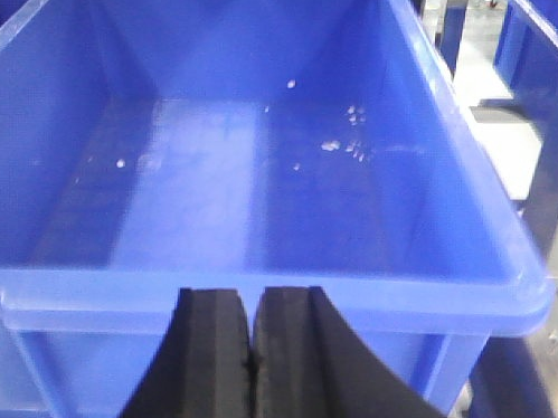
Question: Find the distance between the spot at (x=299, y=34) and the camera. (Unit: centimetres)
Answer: 63.0

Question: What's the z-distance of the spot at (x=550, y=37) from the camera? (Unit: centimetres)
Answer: 93.8

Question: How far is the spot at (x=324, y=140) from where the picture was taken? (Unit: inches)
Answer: 24.5

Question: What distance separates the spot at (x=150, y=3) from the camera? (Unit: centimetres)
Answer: 60.6

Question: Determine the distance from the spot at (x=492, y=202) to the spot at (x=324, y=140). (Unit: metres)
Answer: 0.345

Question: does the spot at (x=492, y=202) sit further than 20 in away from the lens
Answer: no

